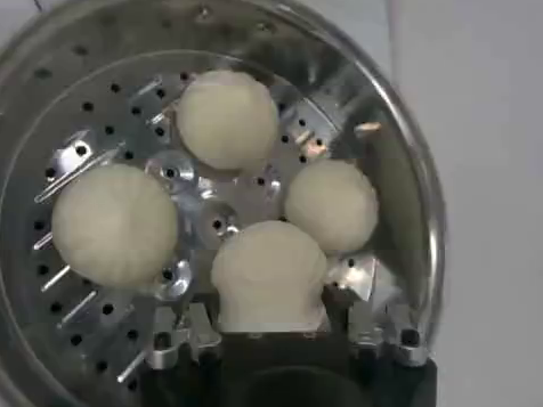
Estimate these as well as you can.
Q: camera to pixel (371, 116) distance pls
In centimeters, please. Leave out the unit.
A: 29.7
Q: Pixel (19, 204) closer than 50 cm to the lens? True or false?
A: true
Q: Pixel (435, 176) — depth (centimeters)? Leave out the unit.
A: 27.1
Q: does the camera sit more than 20 cm from pixel (235, 10)
True or false?
A: true
